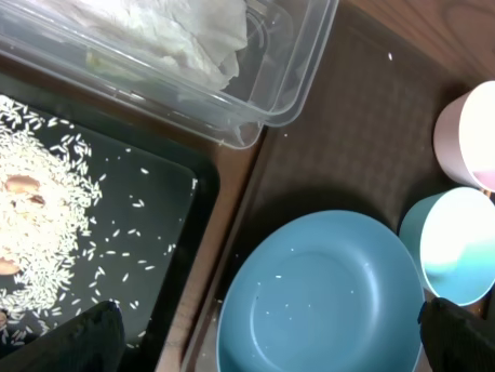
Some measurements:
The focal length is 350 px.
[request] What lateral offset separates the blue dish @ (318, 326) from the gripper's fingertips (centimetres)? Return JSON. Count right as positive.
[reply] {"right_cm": 4.7}
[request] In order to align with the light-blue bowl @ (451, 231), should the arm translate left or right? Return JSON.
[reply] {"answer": "right"}
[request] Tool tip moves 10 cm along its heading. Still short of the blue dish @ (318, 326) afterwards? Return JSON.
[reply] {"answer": true}
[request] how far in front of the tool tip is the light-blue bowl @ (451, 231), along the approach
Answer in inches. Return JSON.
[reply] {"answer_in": 10.4}
